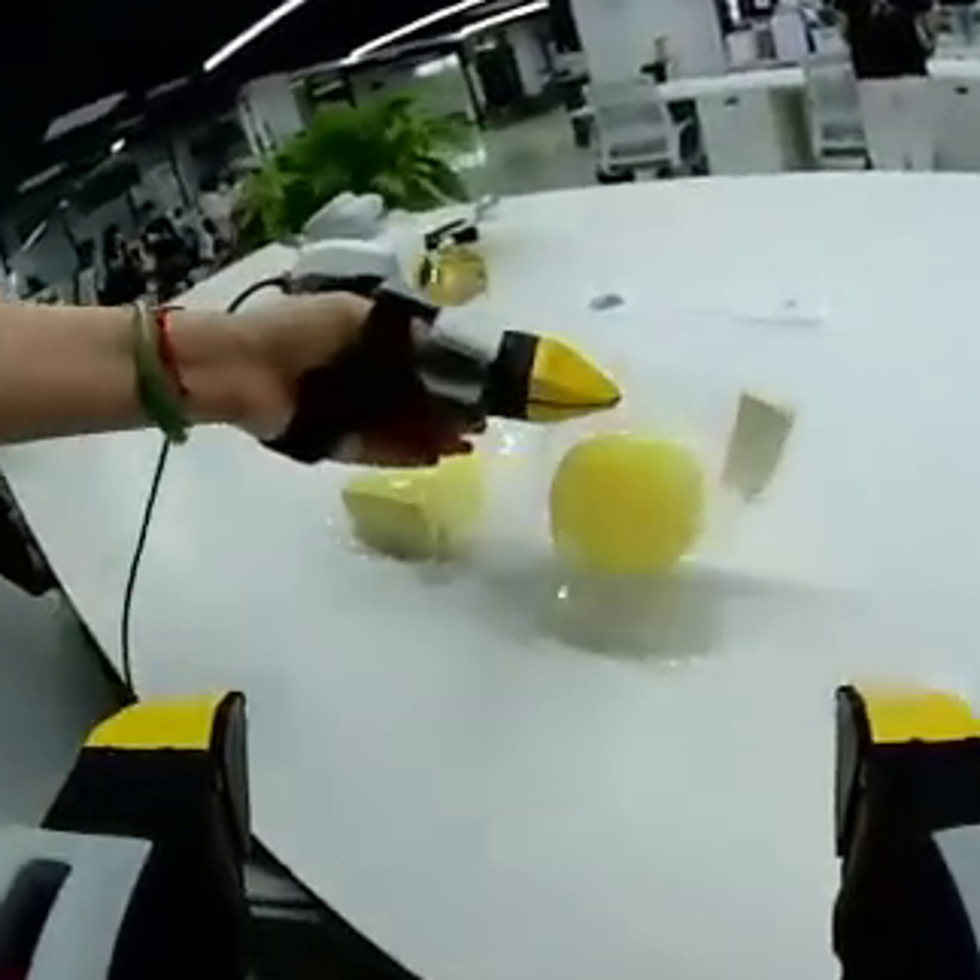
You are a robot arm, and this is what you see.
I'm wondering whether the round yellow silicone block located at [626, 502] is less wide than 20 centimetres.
yes

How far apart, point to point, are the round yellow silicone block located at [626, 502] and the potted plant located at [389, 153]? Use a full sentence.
The round yellow silicone block located at [626, 502] and the potted plant located at [389, 153] sit about 75.6 centimetres from each other.

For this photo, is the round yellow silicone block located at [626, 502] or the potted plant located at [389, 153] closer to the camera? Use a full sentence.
Measured from the camera, the closer of the round yellow silicone block located at [626, 502] and the potted plant located at [389, 153] is the round yellow silicone block.

